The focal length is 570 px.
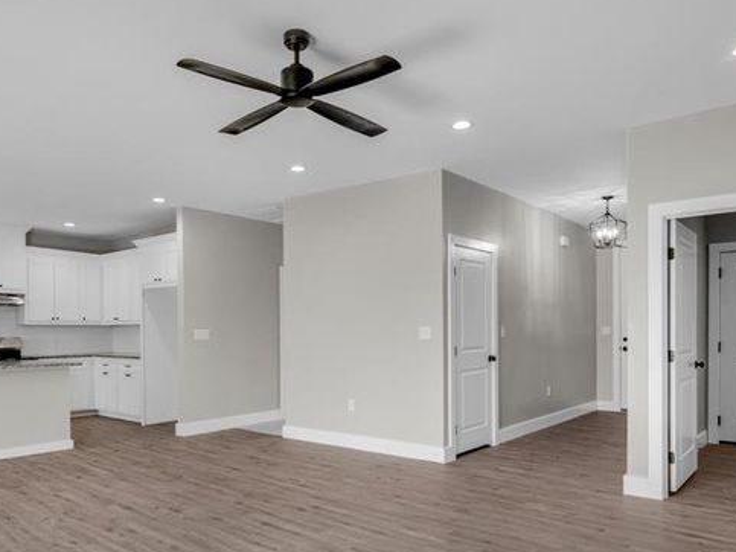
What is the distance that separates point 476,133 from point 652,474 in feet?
9.35

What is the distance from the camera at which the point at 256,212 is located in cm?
734

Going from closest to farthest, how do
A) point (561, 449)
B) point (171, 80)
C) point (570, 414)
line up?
point (171, 80) < point (561, 449) < point (570, 414)

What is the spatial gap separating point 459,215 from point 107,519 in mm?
4000

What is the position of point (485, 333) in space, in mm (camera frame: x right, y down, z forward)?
(1223, 616, 6061)

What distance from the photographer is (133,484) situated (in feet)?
15.0

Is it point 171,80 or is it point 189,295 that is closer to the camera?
point 171,80

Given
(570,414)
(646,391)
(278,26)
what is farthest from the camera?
(570,414)

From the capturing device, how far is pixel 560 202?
7.08 metres

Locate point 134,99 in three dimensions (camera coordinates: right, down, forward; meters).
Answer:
(-1.52, -1.13, 3.76)

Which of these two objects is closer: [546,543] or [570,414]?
[546,543]

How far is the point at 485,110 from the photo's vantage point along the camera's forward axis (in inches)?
160

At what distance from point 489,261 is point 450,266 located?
0.85 meters

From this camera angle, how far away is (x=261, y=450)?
582 cm

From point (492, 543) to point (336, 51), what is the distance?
2906 millimetres

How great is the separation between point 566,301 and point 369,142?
4439mm

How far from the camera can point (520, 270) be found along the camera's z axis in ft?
22.4

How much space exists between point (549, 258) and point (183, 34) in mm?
5719

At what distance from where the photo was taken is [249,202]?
22.1ft

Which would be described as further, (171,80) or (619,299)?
(619,299)

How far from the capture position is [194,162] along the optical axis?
514cm

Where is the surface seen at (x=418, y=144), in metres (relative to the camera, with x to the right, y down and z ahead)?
(0.40, -1.06, 4.77)

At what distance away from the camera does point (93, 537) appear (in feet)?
11.0
